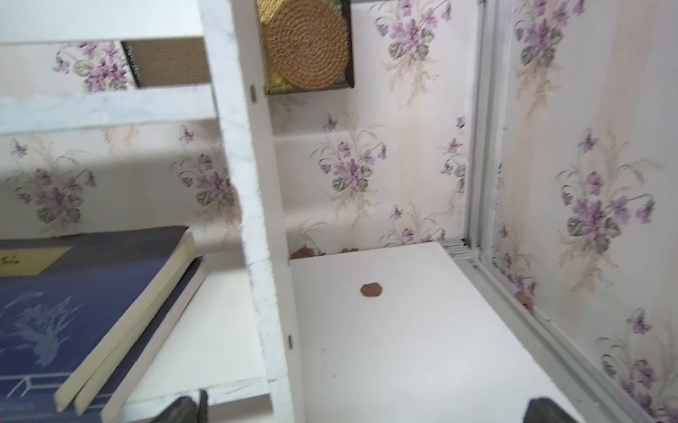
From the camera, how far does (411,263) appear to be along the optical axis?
0.500m

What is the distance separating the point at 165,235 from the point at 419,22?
0.451 meters

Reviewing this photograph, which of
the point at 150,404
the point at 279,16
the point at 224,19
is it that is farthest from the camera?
the point at 279,16

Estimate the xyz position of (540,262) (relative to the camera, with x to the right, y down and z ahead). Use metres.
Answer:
(0.285, 0.068, 0.460)

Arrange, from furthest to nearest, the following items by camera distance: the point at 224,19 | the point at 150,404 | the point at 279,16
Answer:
the point at 279,16
the point at 150,404
the point at 224,19

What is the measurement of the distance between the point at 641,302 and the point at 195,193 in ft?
1.963

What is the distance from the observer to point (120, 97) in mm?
144

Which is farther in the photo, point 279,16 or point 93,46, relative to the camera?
point 93,46

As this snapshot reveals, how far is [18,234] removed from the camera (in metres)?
0.557

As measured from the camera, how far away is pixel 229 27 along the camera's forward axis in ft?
0.426

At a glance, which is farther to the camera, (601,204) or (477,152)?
(477,152)

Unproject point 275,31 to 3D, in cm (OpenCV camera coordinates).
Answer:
(-7.4, -20.0, 41.4)

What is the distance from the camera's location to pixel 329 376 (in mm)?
323

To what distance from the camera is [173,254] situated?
23.8cm

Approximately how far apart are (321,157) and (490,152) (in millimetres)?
275

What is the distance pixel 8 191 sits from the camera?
0.538m

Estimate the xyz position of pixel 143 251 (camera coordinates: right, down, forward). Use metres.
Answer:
(-0.135, 0.026, 0.242)

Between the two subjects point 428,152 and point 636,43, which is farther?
point 428,152

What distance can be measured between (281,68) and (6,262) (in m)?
0.315

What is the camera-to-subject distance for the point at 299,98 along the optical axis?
0.527 m

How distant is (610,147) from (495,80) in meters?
0.211

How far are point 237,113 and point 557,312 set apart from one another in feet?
1.557

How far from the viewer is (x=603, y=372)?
1.186ft
